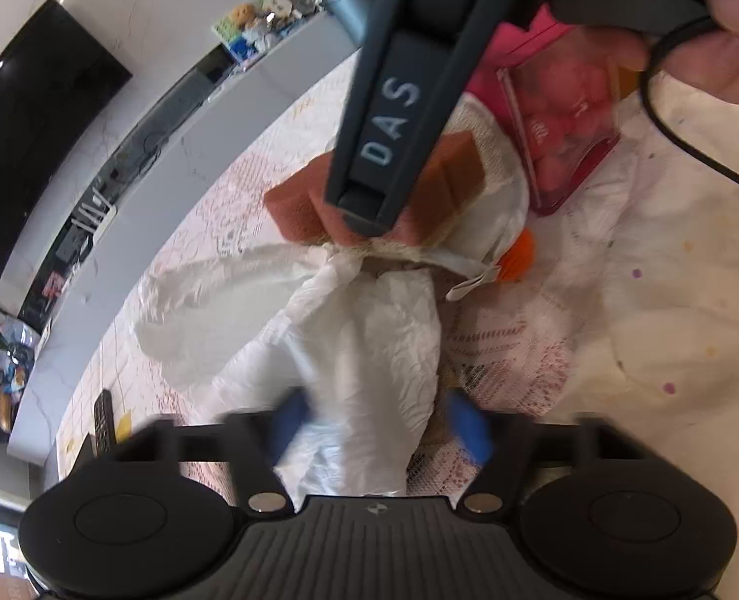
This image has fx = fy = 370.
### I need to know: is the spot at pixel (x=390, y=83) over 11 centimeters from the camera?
no

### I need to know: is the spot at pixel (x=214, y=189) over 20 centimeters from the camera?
yes

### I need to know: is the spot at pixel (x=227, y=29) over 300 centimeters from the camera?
no

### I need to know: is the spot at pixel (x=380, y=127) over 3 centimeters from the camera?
yes

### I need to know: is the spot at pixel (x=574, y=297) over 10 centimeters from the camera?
yes

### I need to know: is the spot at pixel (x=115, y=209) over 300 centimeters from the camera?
no

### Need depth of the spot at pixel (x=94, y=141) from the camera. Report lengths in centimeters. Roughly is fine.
122

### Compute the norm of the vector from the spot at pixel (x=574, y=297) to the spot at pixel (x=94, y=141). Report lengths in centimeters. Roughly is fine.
188

